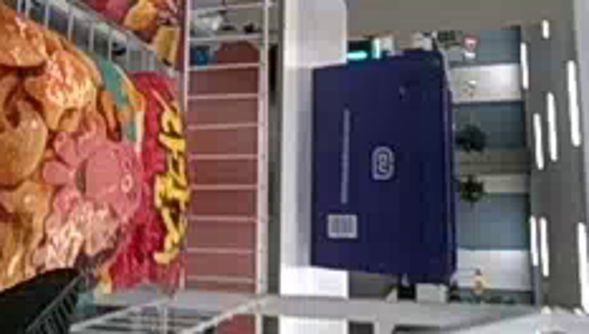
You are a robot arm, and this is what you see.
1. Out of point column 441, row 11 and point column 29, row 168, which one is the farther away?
point column 441, row 11
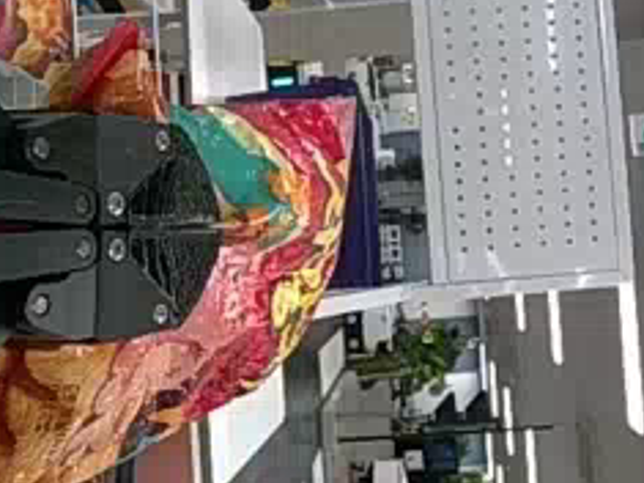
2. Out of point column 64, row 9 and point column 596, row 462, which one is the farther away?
point column 596, row 462
